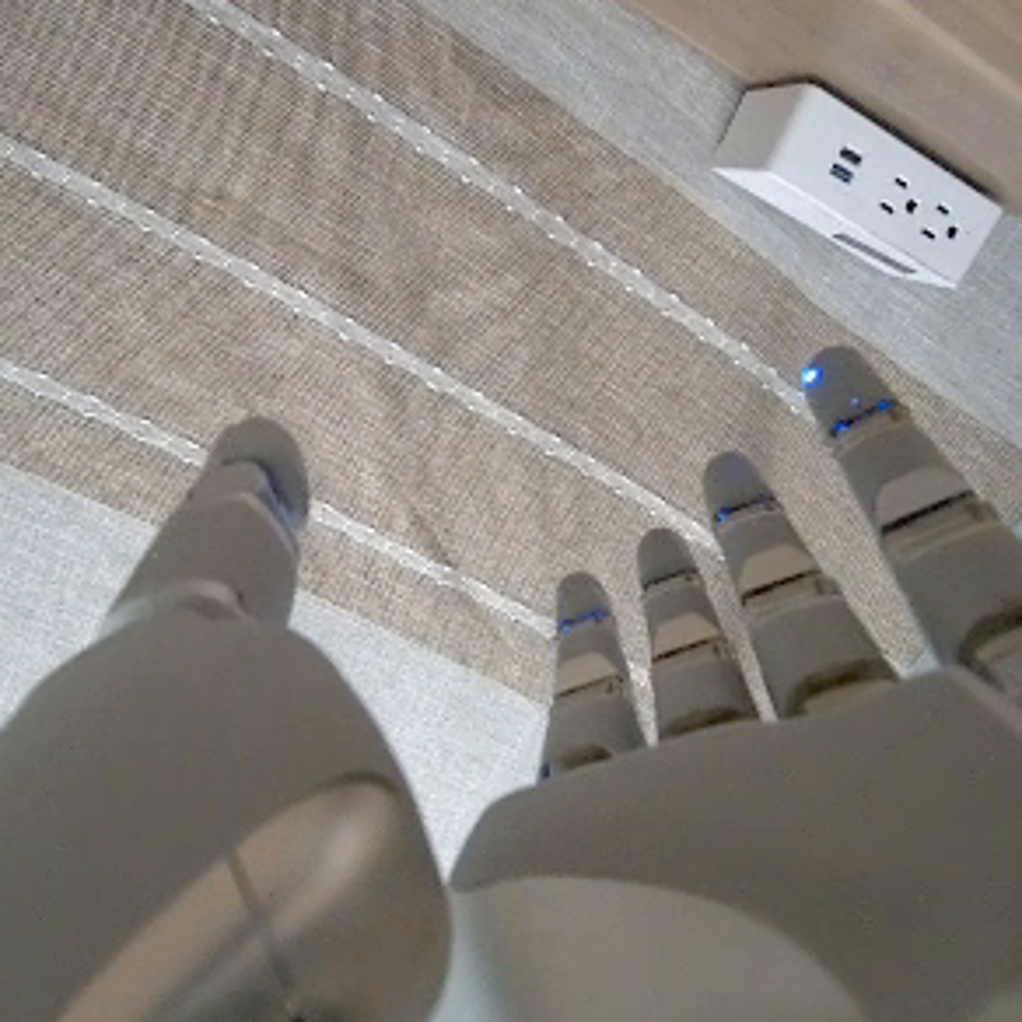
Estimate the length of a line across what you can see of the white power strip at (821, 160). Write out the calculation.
True size: about 14.8 cm
Opposite edges: (737, 110), (977, 254)
Size in pixels = sqrt((977 - 737)^2 + (254 - 110)^2) = 280 px
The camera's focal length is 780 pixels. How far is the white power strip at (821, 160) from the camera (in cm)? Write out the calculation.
Distance = focal length * true size / size in pixels = 780 * 14.8 / 280 = 41.2 cm
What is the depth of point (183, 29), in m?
0.395
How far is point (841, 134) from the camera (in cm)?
39.2
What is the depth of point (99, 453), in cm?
46.1
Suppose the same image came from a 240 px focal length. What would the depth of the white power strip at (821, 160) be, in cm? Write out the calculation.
Distance = focal length * true size / size in pixels = 240 * 14.8 / 280 = 12.7 cm
